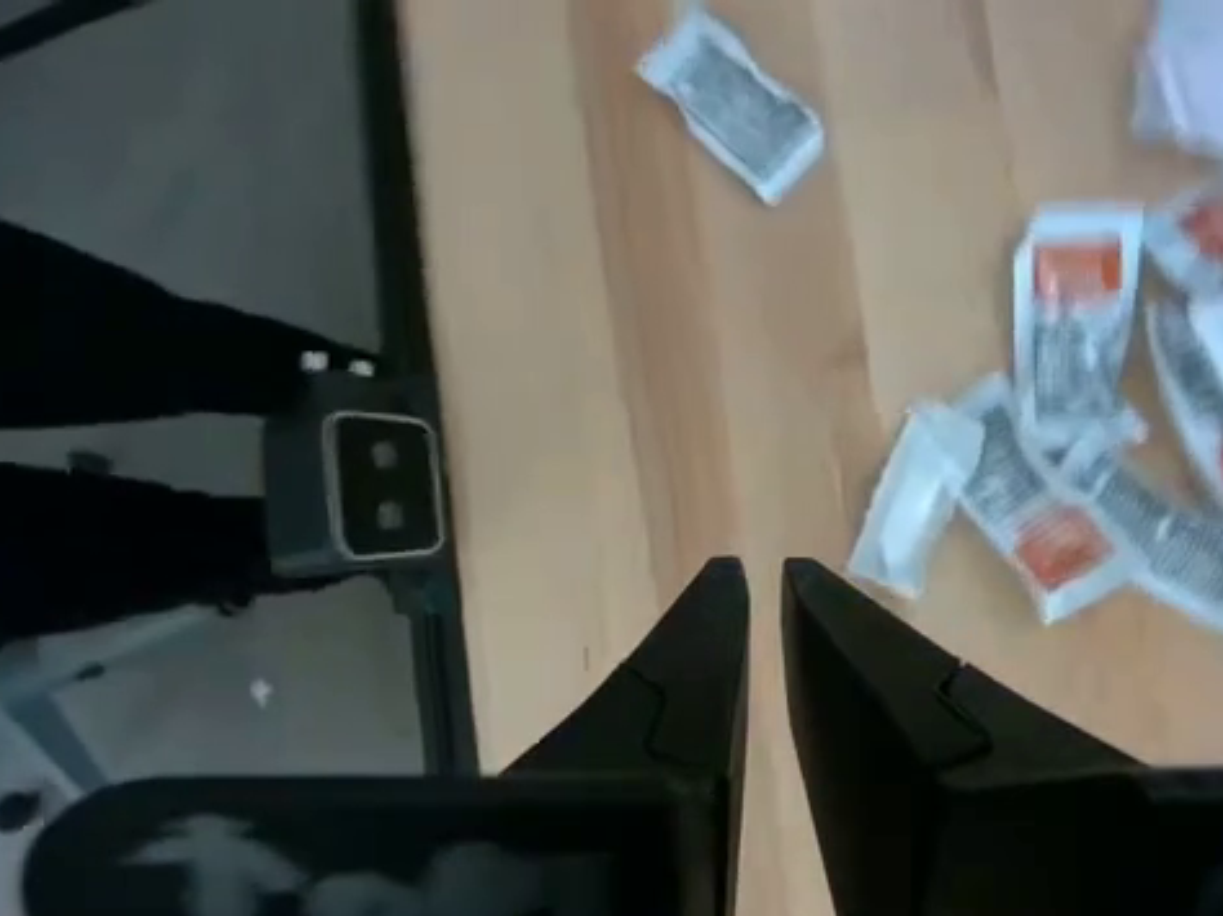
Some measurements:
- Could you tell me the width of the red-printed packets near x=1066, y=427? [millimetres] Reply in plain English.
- A grasp on the red-printed packets near x=1066, y=427 requires a jaw opening of about 29 mm.
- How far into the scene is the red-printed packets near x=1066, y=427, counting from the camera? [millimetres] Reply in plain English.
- The image puts the red-printed packets near x=1066, y=427 at a depth of 223 mm.
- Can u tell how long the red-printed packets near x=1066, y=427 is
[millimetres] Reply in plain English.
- In the real world, the longest dimension of the red-printed packets near x=1066, y=427 is about 68 mm.
